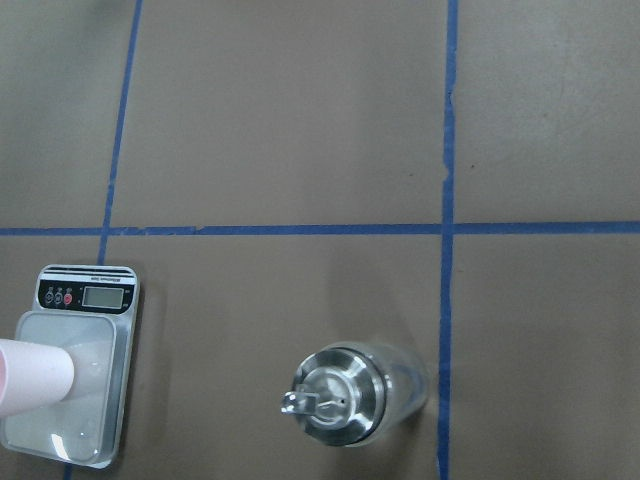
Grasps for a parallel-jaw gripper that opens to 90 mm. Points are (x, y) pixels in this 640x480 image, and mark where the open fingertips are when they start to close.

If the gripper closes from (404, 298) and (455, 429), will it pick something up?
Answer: No

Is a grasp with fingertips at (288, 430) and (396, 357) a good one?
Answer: Yes

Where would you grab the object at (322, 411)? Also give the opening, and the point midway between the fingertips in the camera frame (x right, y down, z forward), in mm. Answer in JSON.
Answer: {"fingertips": [[321, 332], [368, 462]], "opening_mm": 75, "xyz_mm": [13, 89, 263]}

